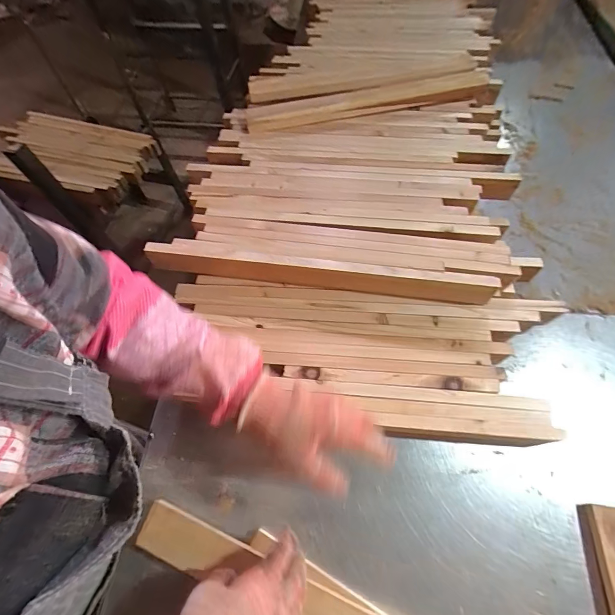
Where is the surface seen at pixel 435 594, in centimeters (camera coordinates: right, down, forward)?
(16.3, 36.7, 43.4)

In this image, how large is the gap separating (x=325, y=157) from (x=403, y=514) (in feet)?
2.06

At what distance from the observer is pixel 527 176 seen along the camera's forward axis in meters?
0.76

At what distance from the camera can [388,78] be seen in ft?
2.44

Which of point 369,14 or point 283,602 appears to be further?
point 369,14

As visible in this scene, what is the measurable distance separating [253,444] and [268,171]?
0.49m

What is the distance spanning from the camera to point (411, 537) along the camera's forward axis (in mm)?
459

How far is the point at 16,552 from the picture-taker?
188 mm

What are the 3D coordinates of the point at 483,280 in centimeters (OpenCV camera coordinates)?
(25.5, -3.9, 49.4)

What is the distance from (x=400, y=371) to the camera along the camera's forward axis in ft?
1.62

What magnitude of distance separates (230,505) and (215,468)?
54 mm

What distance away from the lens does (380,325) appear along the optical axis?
0.53 meters

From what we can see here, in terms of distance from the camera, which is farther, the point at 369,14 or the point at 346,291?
the point at 369,14

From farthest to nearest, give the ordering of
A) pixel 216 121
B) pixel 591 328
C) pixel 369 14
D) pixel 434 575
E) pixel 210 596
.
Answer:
pixel 216 121, pixel 369 14, pixel 591 328, pixel 434 575, pixel 210 596

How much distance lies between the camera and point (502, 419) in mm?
460

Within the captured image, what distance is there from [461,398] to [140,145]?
1.27 m

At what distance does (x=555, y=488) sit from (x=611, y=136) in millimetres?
870

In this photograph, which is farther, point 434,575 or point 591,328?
point 591,328

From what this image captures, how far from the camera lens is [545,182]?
2.506 feet

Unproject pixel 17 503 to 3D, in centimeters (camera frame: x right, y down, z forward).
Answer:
(-16.4, 11.1, 19.2)

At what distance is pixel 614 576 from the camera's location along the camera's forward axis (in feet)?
1.39

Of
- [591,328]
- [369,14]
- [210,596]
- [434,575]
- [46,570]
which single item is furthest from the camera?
[369,14]

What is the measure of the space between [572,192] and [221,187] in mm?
764
